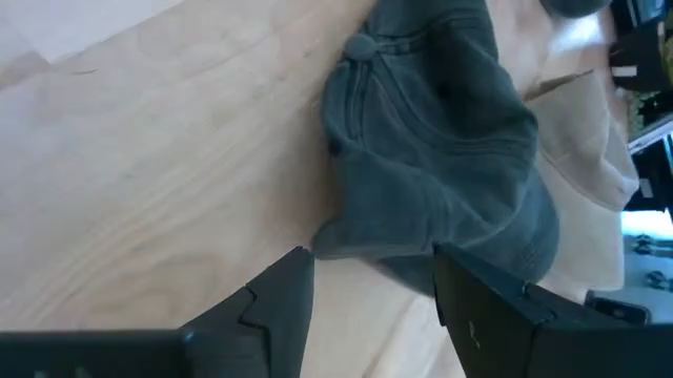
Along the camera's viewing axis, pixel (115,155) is 4.8 in out.
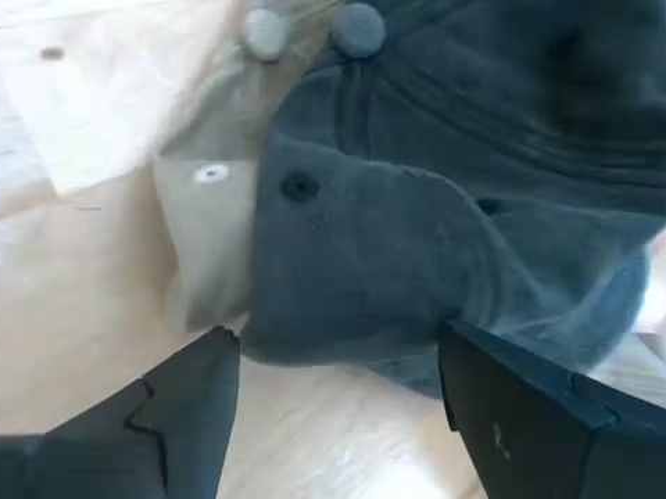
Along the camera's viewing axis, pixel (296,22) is 6.0 in out.
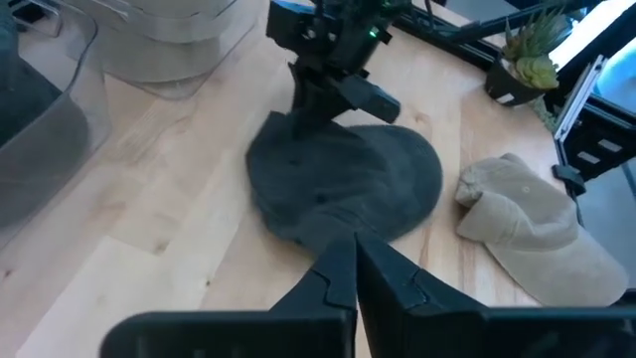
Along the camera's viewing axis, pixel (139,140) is 12.5 in out.
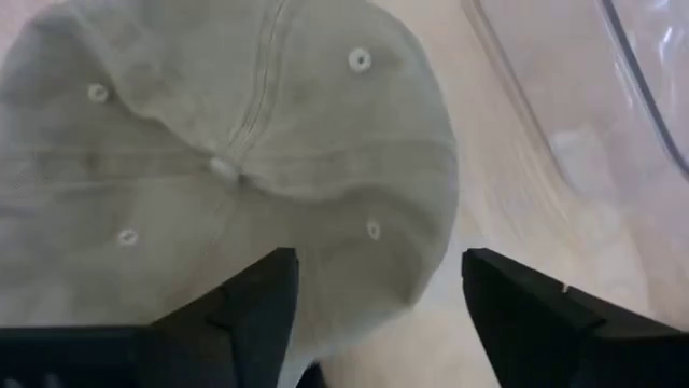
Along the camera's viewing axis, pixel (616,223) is 8.1 in out.
